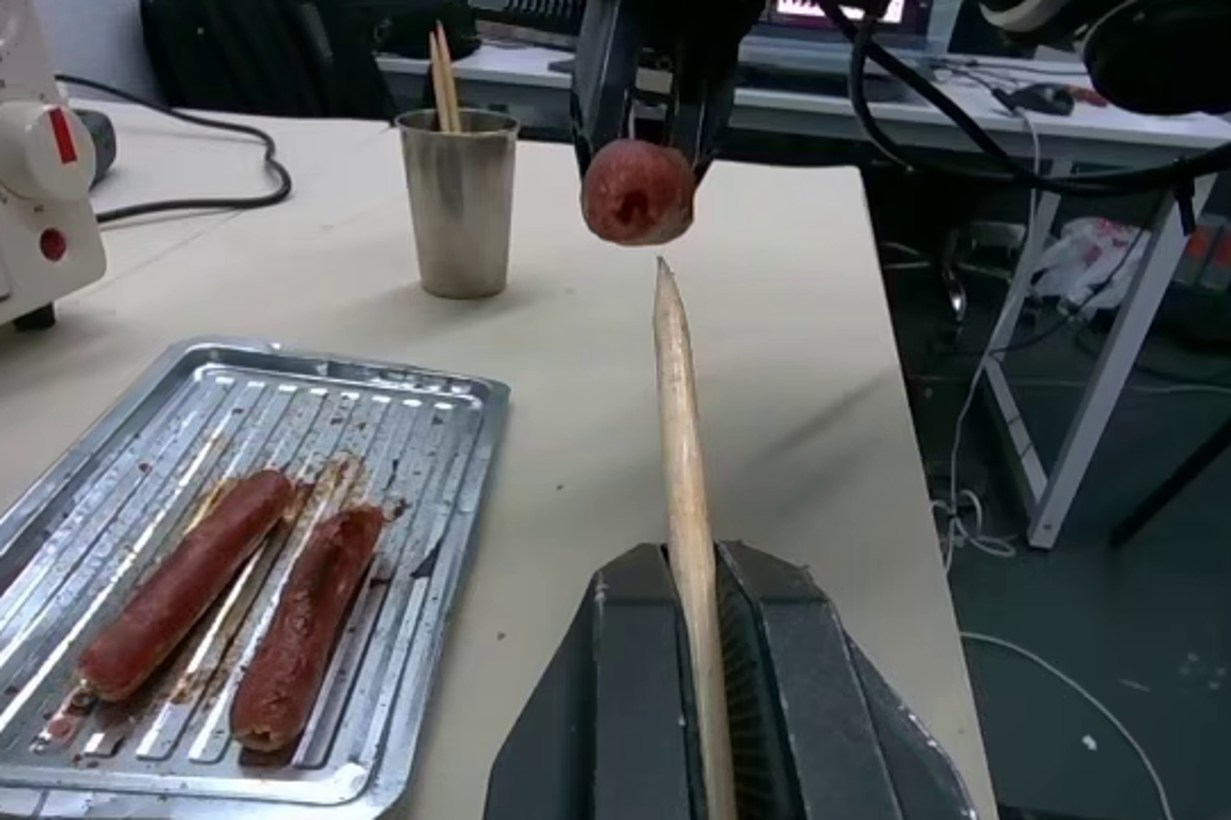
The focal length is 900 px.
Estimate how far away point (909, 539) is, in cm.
30.9
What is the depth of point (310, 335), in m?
0.42
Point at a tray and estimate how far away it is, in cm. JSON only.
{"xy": [171, 805], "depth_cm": 19.4}
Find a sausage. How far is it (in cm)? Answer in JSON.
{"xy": [639, 191], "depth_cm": 22.4}
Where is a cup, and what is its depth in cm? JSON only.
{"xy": [459, 196], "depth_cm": 44.4}
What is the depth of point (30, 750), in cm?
20.4
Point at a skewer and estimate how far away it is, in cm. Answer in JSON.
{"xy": [682, 537], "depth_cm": 10.0}
